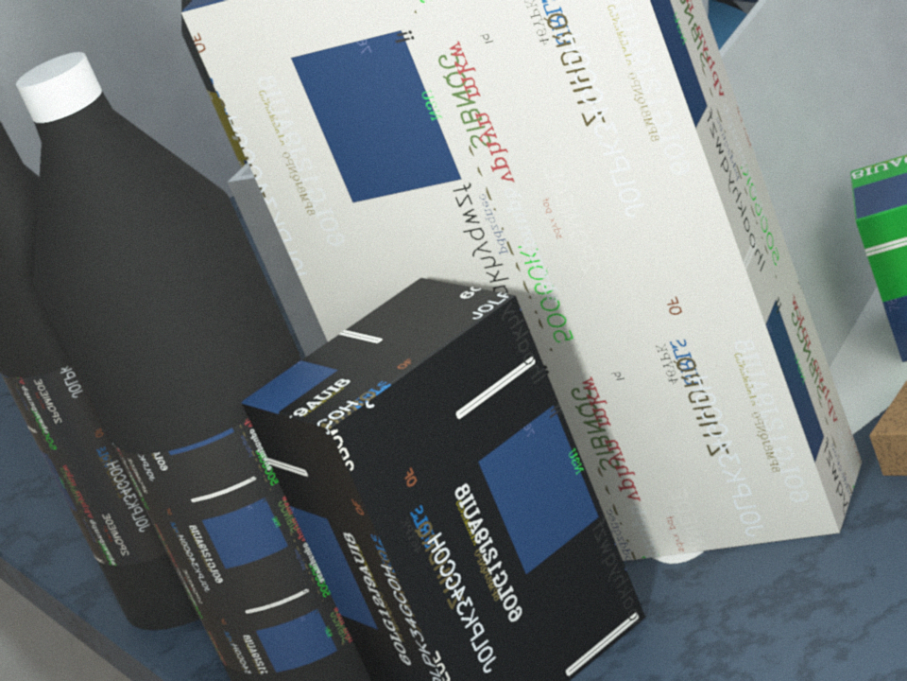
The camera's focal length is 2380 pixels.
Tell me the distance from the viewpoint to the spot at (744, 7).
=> 145.5 cm
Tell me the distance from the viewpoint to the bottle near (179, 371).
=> 96.2 cm
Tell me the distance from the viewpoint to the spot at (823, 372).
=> 104.8 cm
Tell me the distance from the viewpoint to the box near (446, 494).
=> 95.7 cm
